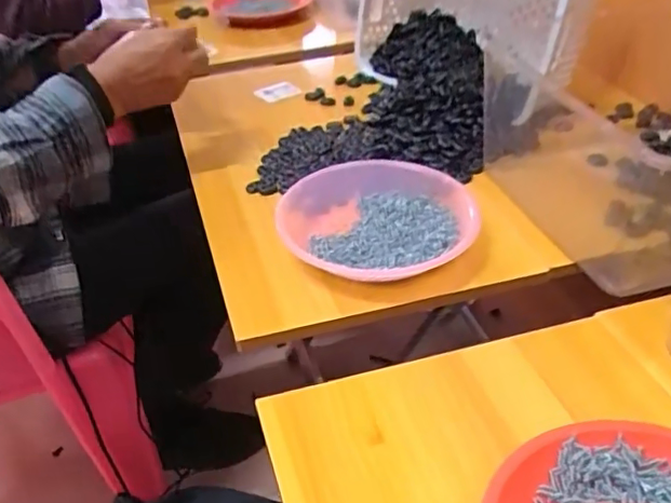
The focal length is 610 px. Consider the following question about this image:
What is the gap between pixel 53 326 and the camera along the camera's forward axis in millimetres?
705

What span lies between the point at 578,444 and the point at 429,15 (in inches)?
29.20

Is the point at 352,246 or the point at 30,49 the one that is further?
the point at 30,49

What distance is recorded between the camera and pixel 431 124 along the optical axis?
2.593 ft

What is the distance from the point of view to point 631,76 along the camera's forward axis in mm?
892

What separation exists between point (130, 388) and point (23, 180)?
32.0 cm

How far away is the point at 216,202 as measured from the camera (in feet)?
2.362

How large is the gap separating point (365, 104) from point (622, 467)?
0.623 m

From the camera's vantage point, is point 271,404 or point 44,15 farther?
point 44,15

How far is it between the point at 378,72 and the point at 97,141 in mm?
453

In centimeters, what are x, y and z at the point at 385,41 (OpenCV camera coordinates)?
(6.9, -29.8, 95.0)

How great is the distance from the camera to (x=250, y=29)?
3.883 feet

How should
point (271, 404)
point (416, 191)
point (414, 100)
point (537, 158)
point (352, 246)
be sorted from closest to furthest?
point (271, 404)
point (352, 246)
point (416, 191)
point (537, 158)
point (414, 100)

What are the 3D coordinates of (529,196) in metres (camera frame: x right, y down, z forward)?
(0.214, -0.055, 0.702)

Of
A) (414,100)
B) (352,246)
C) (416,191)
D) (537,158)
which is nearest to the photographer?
(352,246)

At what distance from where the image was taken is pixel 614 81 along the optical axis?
0.903m

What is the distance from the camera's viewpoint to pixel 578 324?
1.672 ft

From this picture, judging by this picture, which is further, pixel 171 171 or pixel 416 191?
pixel 171 171

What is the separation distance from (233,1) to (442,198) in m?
0.762

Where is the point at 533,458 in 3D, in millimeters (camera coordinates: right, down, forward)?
(128, 135, 384)

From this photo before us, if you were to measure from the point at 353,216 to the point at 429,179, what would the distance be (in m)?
0.090

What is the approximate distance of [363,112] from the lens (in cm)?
86.4

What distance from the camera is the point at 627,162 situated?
728 mm
